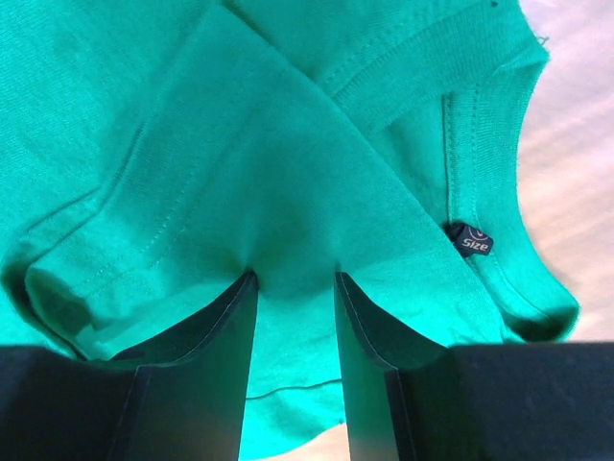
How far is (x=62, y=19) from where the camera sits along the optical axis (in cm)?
9.0

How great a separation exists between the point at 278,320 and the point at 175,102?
97 mm

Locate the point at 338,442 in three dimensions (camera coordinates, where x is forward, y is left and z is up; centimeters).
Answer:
(26.2, -2.0, -14.7)

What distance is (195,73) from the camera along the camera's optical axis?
10.1cm

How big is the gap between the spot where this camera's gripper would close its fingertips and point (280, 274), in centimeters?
0.7

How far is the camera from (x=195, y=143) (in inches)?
4.41

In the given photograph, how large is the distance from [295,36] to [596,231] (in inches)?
5.84

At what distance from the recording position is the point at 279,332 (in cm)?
16.8

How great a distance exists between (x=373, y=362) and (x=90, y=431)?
0.042 metres

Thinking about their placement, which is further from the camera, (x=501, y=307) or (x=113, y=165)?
(x=501, y=307)

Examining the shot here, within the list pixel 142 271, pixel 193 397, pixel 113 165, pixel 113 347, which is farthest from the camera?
pixel 113 347

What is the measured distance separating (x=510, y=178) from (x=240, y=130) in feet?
0.309

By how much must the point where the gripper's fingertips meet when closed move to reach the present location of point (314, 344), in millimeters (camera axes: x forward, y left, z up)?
(27, -8, -33)

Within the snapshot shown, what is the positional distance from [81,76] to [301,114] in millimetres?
59

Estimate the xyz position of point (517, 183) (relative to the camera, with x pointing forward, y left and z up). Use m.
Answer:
(0.137, -0.076, 0.018)

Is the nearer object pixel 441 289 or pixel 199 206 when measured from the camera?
pixel 199 206

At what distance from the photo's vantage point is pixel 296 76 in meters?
0.104

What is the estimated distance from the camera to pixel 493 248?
14.9 cm

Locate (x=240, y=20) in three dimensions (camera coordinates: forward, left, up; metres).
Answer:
(0.095, 0.018, 0.054)

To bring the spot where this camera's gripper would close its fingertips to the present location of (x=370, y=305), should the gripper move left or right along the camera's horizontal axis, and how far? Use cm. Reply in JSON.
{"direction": "right", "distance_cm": 2.3}

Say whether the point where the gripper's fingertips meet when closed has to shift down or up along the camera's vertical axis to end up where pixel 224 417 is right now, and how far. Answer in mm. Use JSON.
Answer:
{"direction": "down", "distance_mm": 25}

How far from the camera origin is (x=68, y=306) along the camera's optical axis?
146 mm

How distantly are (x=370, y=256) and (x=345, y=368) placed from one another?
0.047m

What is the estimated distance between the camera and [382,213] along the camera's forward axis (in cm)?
13.2

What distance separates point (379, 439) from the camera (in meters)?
0.065

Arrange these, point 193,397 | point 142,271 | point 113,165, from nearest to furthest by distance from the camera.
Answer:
point 193,397
point 113,165
point 142,271

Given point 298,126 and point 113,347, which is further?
point 113,347
